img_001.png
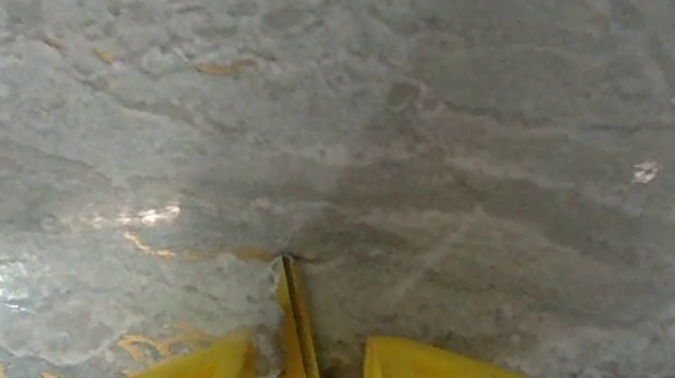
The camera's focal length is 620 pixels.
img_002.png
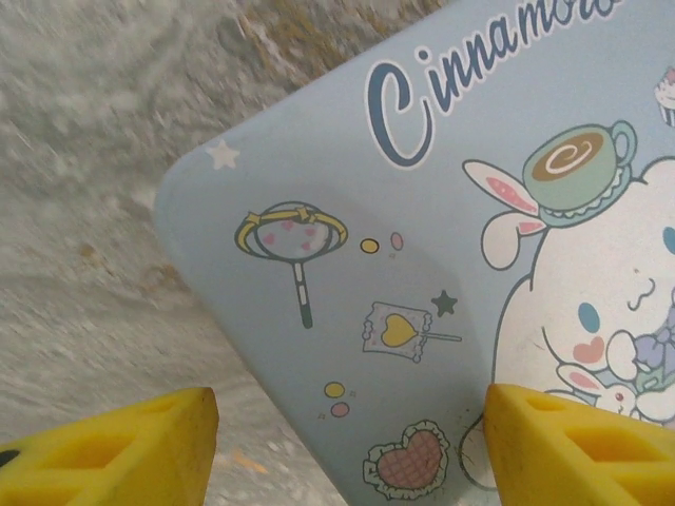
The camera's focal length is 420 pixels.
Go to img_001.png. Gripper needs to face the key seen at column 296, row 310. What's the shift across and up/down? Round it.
0 centimeters to the left; 1 centimeter up.
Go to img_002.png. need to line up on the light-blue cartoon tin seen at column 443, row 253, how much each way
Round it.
2 centimeters to the right; 3 centimeters up.
